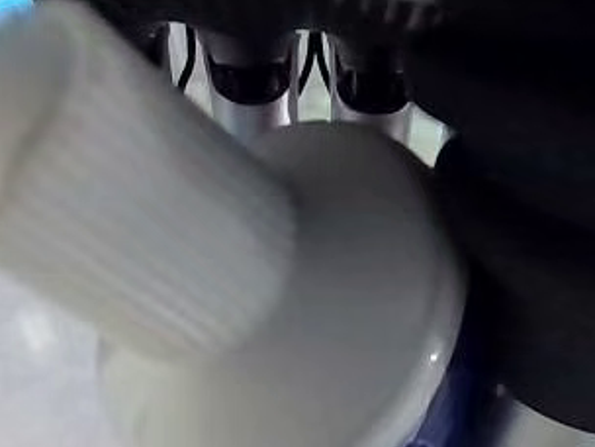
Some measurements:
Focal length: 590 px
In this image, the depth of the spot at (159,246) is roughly 7.0cm.
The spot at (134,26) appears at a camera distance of 7.9cm.
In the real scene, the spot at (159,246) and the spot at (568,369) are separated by 5.2cm, point to point.
